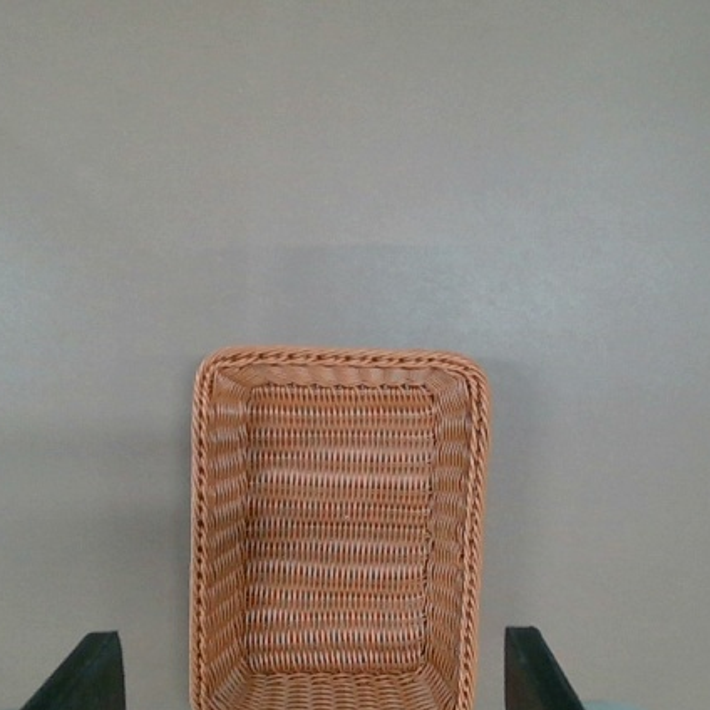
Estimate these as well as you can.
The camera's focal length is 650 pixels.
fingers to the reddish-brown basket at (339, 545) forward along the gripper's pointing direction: 424mm
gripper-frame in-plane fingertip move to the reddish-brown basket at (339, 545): left: 2mm, down: 120mm
